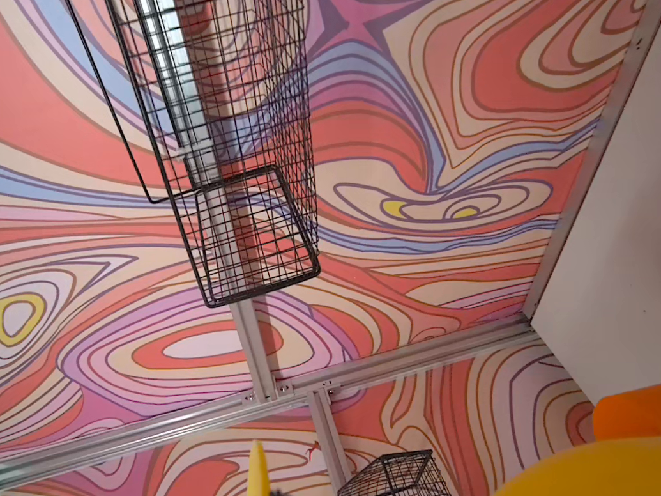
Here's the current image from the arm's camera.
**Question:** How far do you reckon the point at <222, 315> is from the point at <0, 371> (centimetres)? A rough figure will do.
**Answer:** 32

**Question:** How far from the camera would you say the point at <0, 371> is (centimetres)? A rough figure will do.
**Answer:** 54

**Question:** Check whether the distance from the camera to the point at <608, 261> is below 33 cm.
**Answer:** no

